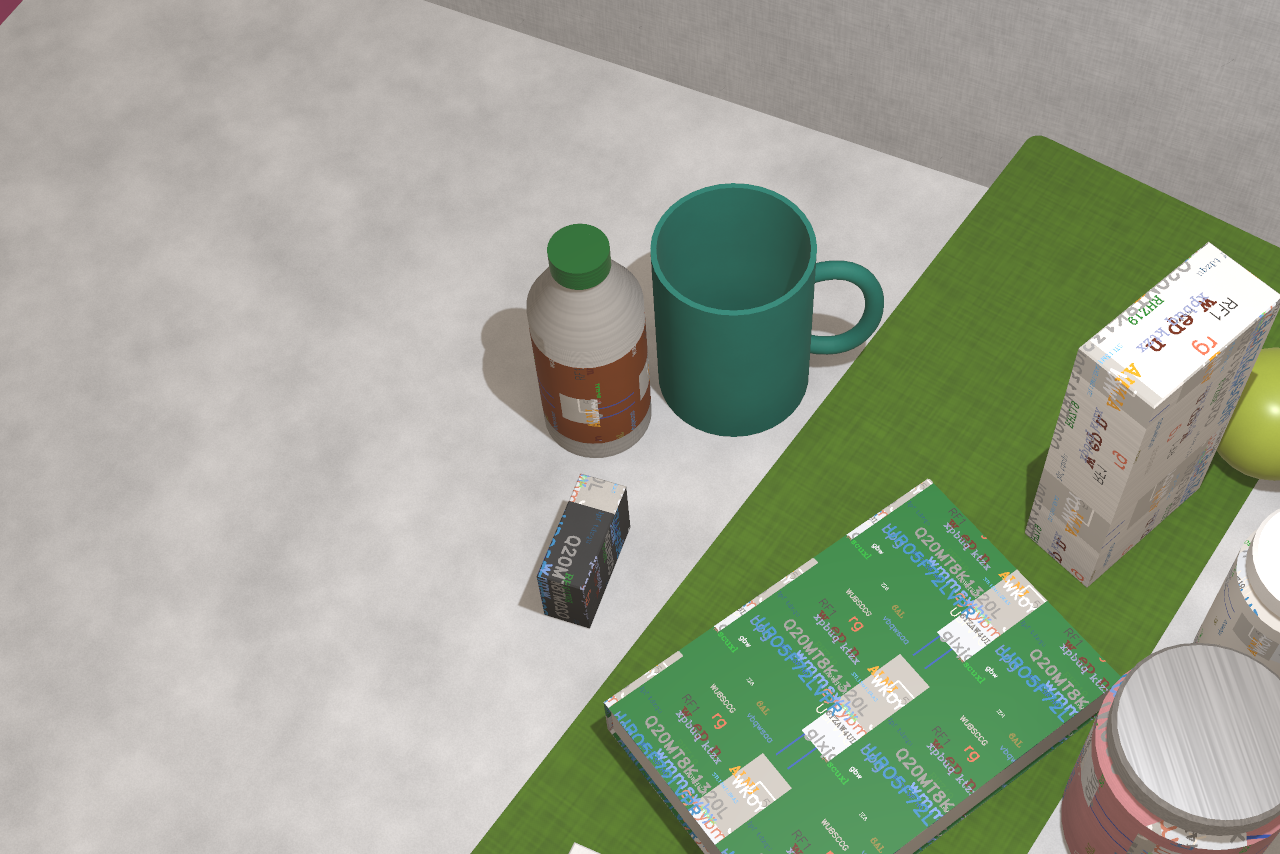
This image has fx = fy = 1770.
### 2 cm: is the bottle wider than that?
yes

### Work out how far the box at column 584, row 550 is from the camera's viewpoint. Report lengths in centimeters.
about 86.8 cm

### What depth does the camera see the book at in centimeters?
about 83.2 cm

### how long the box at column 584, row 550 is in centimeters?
about 7.3 cm

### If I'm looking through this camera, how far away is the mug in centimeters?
about 95.7 cm

